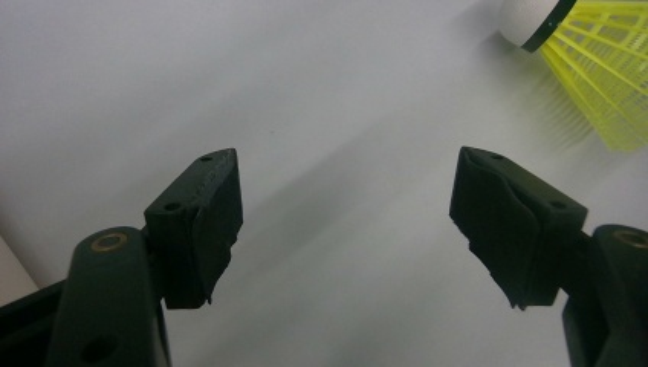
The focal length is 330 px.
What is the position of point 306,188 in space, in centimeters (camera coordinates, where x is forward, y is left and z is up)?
(15.4, 0.8, -0.2)

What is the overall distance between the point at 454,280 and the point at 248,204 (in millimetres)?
104

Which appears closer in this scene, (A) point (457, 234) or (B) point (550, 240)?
(B) point (550, 240)

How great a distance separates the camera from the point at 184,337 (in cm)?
14.1

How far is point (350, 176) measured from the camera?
157 mm

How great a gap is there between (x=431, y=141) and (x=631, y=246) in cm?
10.4

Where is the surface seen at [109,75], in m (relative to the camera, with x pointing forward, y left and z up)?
(0.147, 0.096, 0.048)

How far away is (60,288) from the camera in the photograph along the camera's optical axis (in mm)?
65

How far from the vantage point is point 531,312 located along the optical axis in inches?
6.40

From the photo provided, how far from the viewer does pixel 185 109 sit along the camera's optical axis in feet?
0.49

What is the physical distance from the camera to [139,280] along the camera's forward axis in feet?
0.20

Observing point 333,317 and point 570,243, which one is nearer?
point 570,243

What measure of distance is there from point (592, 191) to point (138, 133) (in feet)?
0.74

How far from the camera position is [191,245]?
7.2 cm

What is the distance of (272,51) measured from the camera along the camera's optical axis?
0.516ft

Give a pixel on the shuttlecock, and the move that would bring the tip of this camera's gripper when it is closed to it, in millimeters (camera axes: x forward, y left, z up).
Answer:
[593, 58], offset (40, -116, 51)

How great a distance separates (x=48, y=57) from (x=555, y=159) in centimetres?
24.7

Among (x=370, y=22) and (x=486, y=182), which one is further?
(x=370, y=22)
